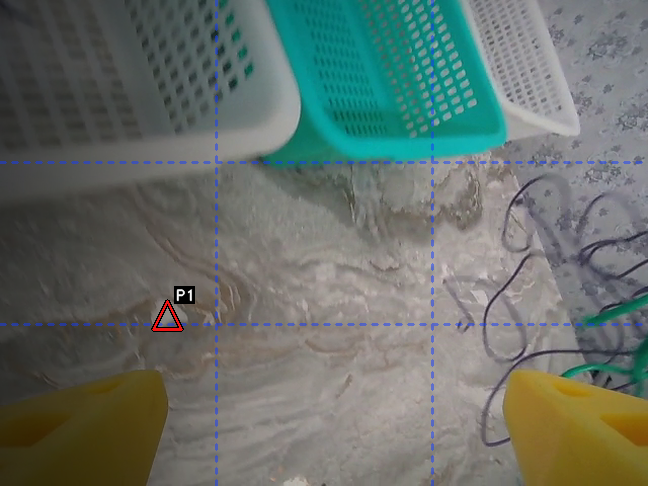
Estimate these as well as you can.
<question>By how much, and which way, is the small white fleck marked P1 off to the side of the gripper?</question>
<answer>Left 10.2 cm</answer>
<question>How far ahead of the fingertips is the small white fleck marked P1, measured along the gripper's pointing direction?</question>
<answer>Roughly 13.1 cm</answer>
